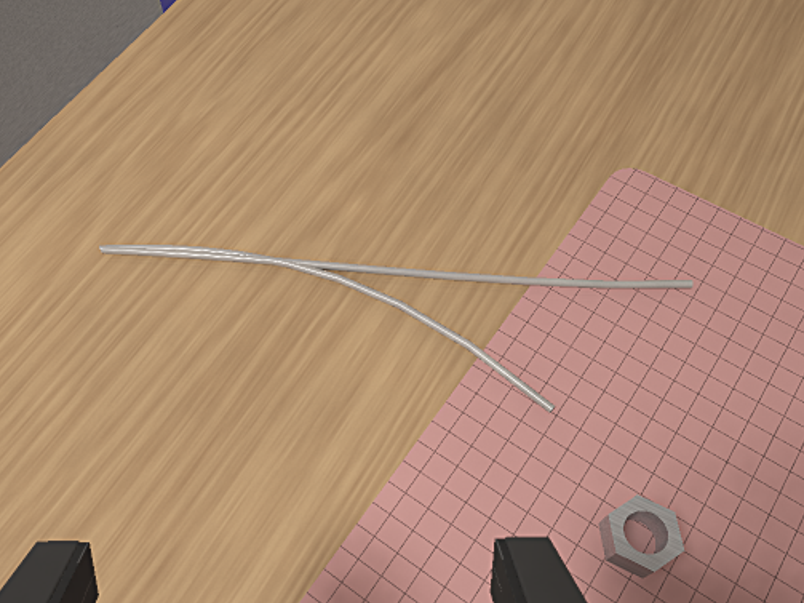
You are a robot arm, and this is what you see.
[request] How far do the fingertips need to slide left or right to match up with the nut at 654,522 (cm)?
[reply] My estimate is 13.4 cm right.
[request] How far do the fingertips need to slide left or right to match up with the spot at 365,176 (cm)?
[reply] My estimate is 2.5 cm right.
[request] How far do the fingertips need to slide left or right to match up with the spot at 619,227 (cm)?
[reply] My estimate is 15.0 cm right.
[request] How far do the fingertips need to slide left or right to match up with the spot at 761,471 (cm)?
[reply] My estimate is 18.6 cm right.
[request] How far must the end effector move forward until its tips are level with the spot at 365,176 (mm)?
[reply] Around 269 mm forward.
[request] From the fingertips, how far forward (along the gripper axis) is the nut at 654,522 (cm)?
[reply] About 11.7 cm, forward only.
